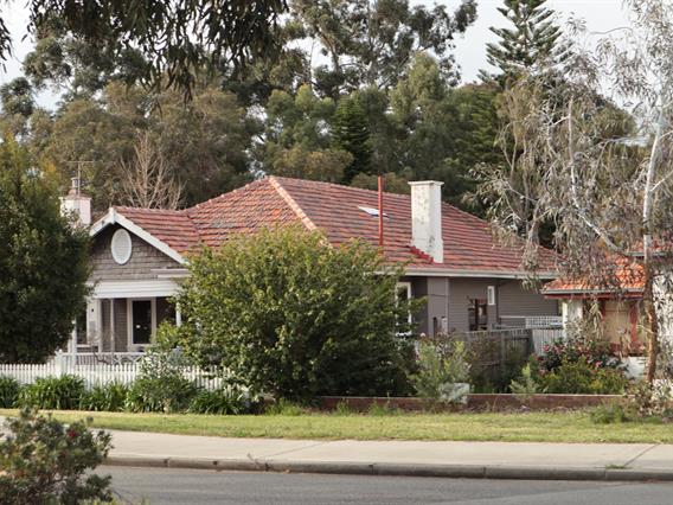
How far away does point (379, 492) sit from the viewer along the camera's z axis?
511 inches

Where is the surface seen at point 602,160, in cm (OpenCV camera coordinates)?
(405, -140, 1833)

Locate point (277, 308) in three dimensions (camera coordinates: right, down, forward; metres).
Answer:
(-1.05, 1.01, 21.60)

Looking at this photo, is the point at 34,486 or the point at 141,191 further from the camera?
the point at 141,191

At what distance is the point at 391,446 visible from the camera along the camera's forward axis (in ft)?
53.5

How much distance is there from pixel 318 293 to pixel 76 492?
12.5m

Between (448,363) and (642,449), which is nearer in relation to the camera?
(642,449)

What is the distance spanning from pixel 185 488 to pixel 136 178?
132ft

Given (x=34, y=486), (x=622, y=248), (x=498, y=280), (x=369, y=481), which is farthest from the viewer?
(x=498, y=280)

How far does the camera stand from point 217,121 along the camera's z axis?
181 feet

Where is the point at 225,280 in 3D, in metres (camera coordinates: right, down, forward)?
(-2.06, 0.52, 22.41)

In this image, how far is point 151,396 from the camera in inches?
893

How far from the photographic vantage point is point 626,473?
44.1 ft

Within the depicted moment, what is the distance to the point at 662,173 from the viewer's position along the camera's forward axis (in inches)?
711

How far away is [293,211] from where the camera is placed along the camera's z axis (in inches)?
1274

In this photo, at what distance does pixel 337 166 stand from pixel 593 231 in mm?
34806

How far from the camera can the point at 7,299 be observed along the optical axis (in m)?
25.2

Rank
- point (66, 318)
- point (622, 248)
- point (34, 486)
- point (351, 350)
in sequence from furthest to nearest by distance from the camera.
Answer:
point (66, 318), point (351, 350), point (622, 248), point (34, 486)

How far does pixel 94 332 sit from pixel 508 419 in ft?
54.9

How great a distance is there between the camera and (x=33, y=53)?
194 ft

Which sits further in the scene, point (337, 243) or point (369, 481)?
point (337, 243)

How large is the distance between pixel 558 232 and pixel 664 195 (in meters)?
1.66

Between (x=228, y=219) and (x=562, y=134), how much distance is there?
1622cm
